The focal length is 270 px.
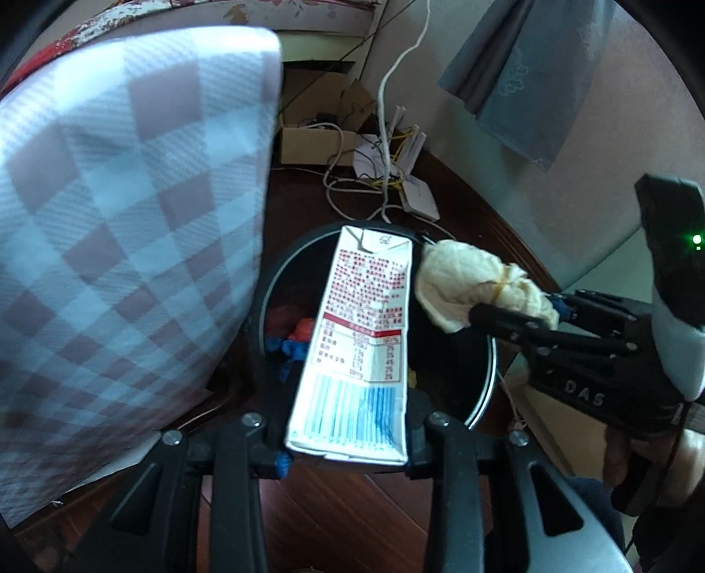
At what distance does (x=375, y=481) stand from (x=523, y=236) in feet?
2.302

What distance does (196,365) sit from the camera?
164mm

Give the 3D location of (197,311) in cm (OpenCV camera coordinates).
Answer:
(-6.9, 0.5, 11.3)

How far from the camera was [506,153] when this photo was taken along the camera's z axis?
532 millimetres

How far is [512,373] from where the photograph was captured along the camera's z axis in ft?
1.609

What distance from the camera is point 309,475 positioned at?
1.164 feet

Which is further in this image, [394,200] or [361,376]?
[394,200]

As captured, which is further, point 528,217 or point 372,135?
point 372,135

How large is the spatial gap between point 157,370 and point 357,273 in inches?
4.79

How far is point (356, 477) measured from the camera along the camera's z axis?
368mm

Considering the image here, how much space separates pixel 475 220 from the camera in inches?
27.32

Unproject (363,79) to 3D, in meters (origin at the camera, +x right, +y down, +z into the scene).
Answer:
(0.065, -0.757, 0.688)

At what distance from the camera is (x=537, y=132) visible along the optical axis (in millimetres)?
316

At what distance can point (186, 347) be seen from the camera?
132 millimetres

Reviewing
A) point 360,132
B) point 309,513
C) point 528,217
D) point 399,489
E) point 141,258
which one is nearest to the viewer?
point 141,258

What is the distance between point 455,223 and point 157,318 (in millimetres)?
735

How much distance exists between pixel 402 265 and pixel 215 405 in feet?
0.985
